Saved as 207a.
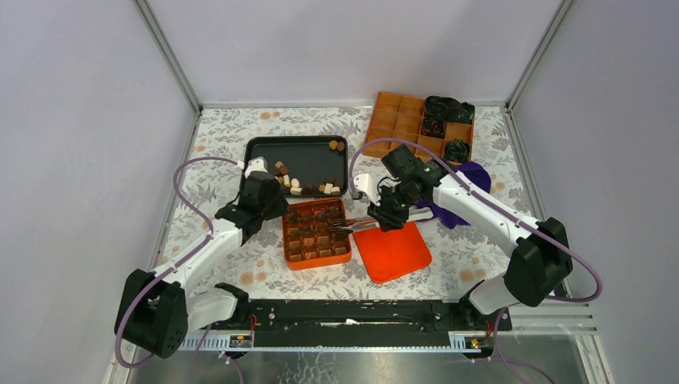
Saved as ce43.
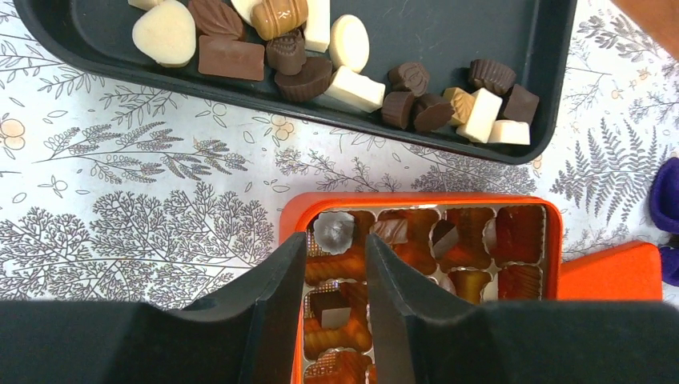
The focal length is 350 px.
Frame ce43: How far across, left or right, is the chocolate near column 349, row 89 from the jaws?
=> right: 0.8 cm
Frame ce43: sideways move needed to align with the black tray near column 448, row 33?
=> right: 8.3 cm
